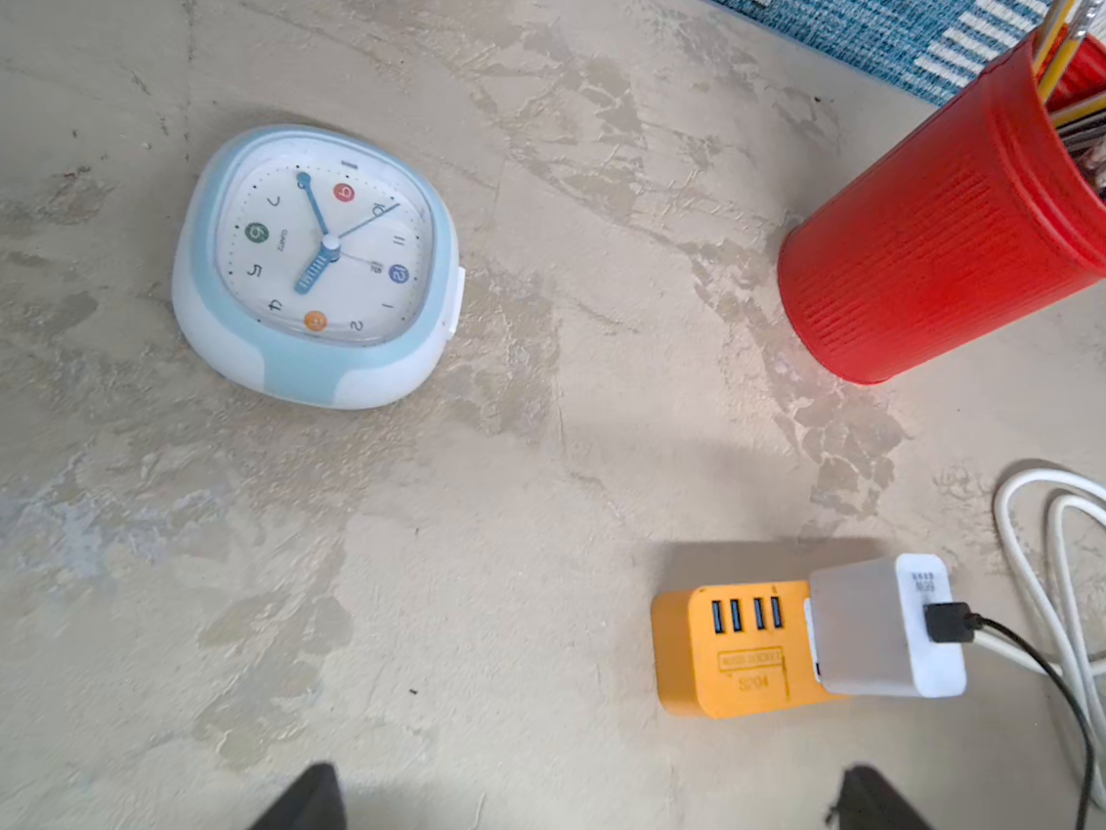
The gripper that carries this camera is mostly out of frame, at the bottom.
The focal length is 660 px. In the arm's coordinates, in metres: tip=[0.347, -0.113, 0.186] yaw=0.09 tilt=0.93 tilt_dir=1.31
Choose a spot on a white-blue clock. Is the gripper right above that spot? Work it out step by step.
White-blue clock: at (320, 277)
Spot straight below the gripper: (405, 745)
Error right in the image ≈ -0.052 m
Error up in the image ≈ 0.150 m
Image right, in the arm's axes = (cos(yaw), sin(yaw)) = (cos(0.09), sin(0.09)) = (0.996, 0.090)
Image up, in the arm's axes = (-sin(yaw), cos(yaw)) = (-0.090, 0.996)
Move = error right × image right + error up × image up = -0.052 × (0.996, 0.090) + 0.150 × (-0.090, 0.996) = (-0.065, 0.145) m
Target = tip + move = (0.347, -0.113) + (-0.065, 0.145) = (0.282, 0.032) m
Length of the move = √((-0.065)² + 0.145²) = 0.159 m
Lined up (within 0.02 m)? 0.159 ≥ 0.02, so no
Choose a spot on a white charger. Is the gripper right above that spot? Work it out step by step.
White charger: at (874, 651)
Spot straight below the gripper: (405, 745)
Error right in the image ≈ 0.166 m
Error up in the image ≈ 0.030 m
Image right, in the arm's axes = (cos(yaw), sin(yaw)) = (cos(0.09), sin(0.09)) = (0.996, 0.090)
Image up, in the arm's axes = (-sin(yaw), cos(yaw)) = (-0.090, 0.996)
Move = error right × image right + error up × image up = 0.166 × (0.996, 0.090) + 0.030 × (-0.090, 0.996) = (0.163, 0.045) m
Target = tip + move = (0.347, -0.113) + (0.163, 0.045) = (0.510, -0.068) m
Length of the move = √(0.163² + 0.045²) = 0.169 m
Lined up (within 0.02 m)? 0.169 ≥ 0.02, so no
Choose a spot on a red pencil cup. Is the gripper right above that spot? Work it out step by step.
Red pencil cup: at (972, 228)
Spot straight below the gripper: (405, 745)
Error right in the image ≈ 0.210 m
Error up in the image ≈ 0.199 m
Image right, in the arm's axes = (cos(yaw), sin(yaw)) = (cos(0.09), sin(0.09)) = (0.996, 0.090)
Image up, in the arm's axes = (-sin(yaw), cos(yaw)) = (-0.090, 0.996)
Move = error right × image right + error up × image up = 0.210 × (0.996, 0.090) + 0.199 × (-0.090, 0.996) = (0.191, 0.217) m
Target = tip + move = (0.347, -0.113) + (0.191, 0.217) = (0.538, 0.104) m
Length of the move = √(0.191² + 0.217²) = 0.289 m
Lined up (within 0.02 m)? 0.289 ≥ 0.02, so no
